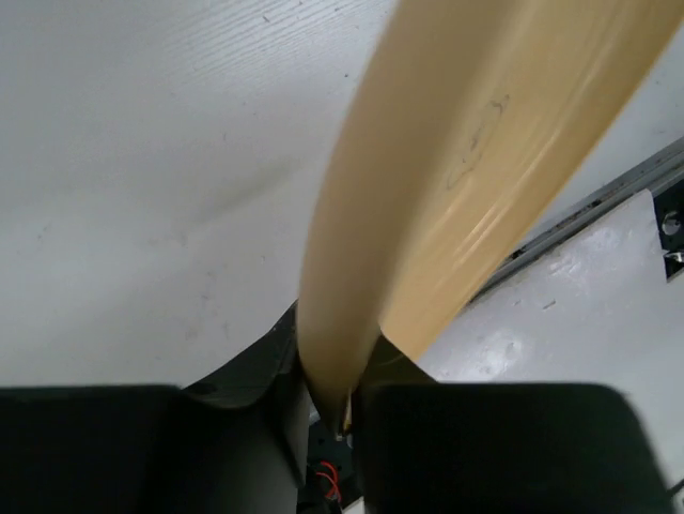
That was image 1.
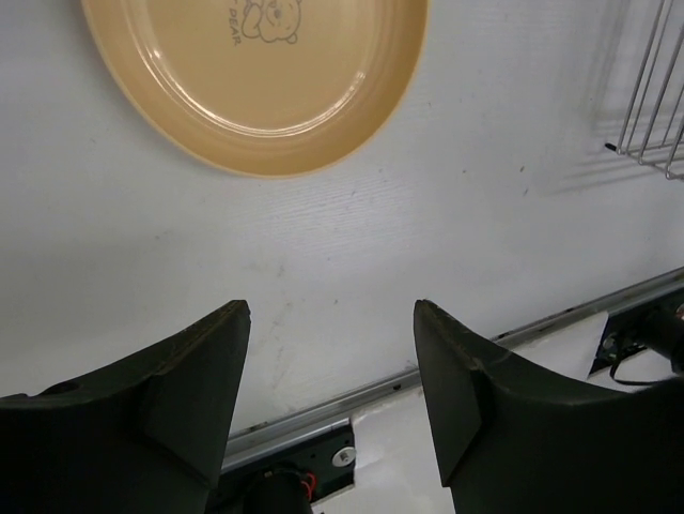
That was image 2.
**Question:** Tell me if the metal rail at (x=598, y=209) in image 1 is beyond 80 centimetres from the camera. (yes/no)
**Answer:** no

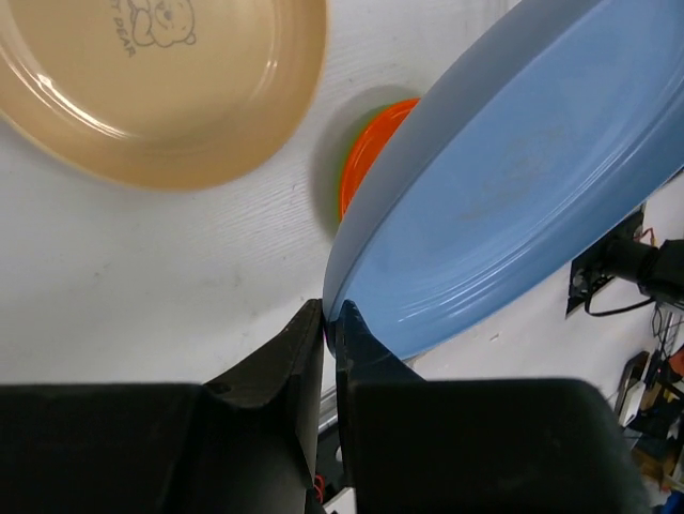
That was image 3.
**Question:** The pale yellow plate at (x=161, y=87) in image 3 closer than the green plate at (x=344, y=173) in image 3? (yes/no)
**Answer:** yes

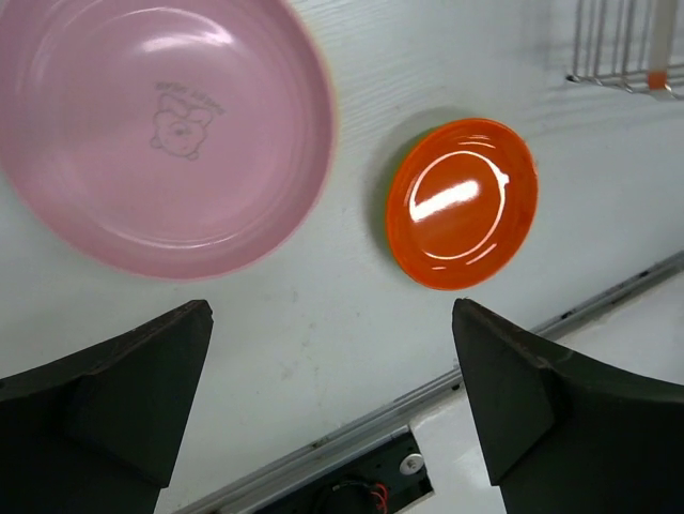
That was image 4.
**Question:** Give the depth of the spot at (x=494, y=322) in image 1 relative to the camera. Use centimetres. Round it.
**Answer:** 44

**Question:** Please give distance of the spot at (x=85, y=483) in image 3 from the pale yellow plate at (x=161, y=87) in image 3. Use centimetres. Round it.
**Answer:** 26

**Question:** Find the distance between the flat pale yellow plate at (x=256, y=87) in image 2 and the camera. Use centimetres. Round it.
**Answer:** 26

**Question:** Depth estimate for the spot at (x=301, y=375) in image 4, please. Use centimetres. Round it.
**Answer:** 39

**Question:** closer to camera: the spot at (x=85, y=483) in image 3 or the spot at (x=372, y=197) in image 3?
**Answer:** spot at (x=85, y=483) in image 3

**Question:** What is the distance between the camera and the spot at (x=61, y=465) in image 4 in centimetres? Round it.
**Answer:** 7

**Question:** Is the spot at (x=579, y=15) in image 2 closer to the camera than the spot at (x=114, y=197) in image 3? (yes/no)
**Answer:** no

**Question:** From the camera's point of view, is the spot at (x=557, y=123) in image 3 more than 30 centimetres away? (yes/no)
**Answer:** no

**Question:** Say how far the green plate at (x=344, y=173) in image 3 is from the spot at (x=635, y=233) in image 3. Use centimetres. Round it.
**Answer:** 64

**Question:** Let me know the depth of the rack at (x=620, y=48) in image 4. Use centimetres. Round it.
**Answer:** 38

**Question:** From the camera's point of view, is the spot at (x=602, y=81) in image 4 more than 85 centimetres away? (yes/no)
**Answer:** no

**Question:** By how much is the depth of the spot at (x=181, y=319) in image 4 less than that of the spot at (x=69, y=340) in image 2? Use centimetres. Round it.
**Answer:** 17

